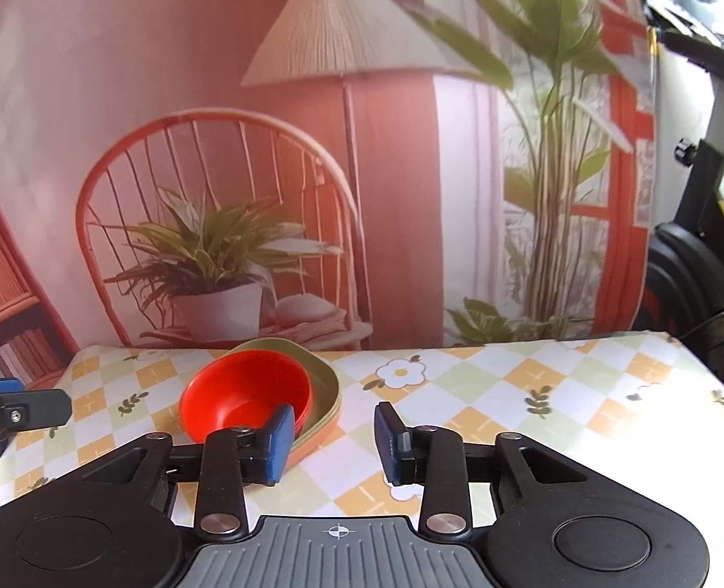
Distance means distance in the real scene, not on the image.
Euclidean distance the spot at (108, 38) to the spot at (589, 430): 709 mm
farther of the spot at (108, 38) and the spot at (77, 323): the spot at (77, 323)
nearer of the spot at (589, 430) and the spot at (586, 144): the spot at (589, 430)
depth reading for the spot at (64, 246): 453 mm
